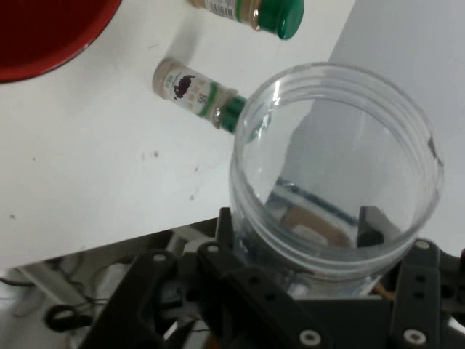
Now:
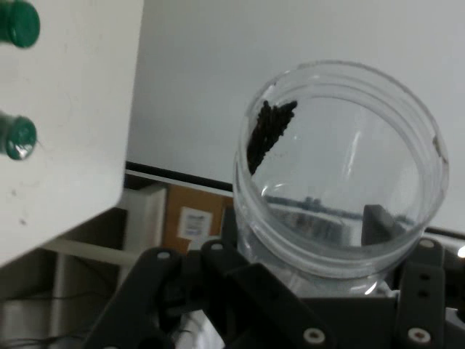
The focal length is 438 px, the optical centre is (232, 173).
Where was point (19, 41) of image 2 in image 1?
[283, 32]
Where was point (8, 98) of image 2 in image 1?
[223, 82]
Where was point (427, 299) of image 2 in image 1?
on the gripper
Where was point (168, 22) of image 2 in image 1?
[351, 46]
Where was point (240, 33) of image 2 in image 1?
[425, 73]
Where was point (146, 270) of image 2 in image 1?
on the gripper
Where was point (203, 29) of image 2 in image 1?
[386, 61]
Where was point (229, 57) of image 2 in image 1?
[404, 95]
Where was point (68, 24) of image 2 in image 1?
hidden
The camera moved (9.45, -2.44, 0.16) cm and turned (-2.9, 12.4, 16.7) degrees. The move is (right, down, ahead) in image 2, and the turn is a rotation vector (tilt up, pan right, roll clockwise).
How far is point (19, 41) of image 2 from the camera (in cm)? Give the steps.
In image 1: (283, 32)
Lens distortion: small
Corrected for the turn = (283, 32) rotated by (2.9, -12.4, -16.7) degrees = (142, 11)
Shift in x = 142 − 19 = 123 px
Pixels from centre = 142 − 232 = -90 px
Depth = (focal length × move right − pixels from centre × move ahead) / shift = (438 × 9.45 − (-90) × 0.16) / 123 = (4139.1 − (-14.4)) / 123 = 4153.5 / 123 = 33.8 cm
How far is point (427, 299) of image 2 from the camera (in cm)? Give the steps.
In image 1: it moves with the camera, so can't triangulate
Estimated depth ≈ 10.9 cm
